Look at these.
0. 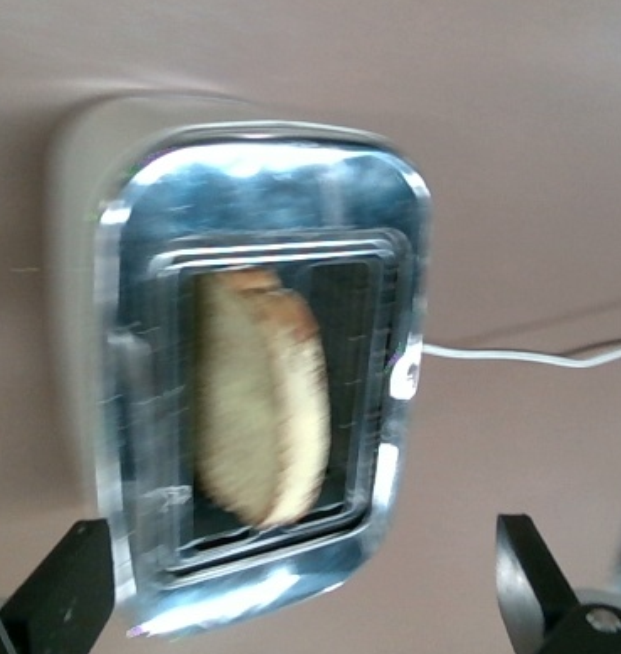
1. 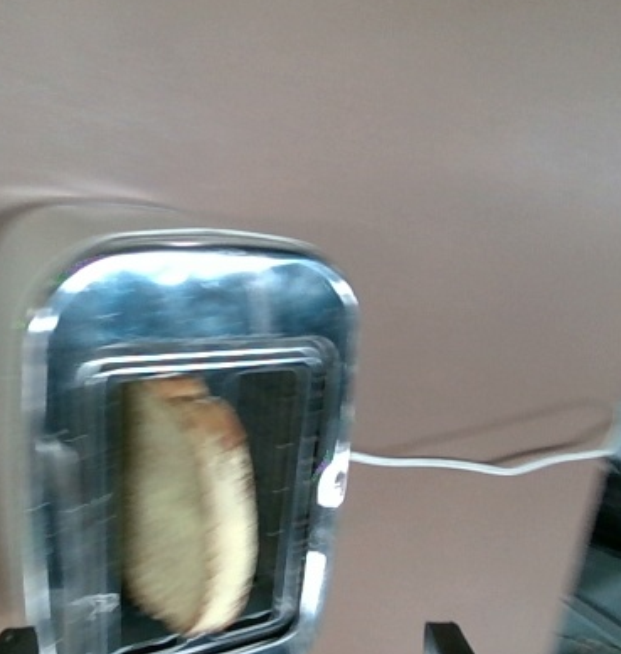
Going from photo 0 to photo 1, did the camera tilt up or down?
up
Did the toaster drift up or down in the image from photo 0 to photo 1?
down
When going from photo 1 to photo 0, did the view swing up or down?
down
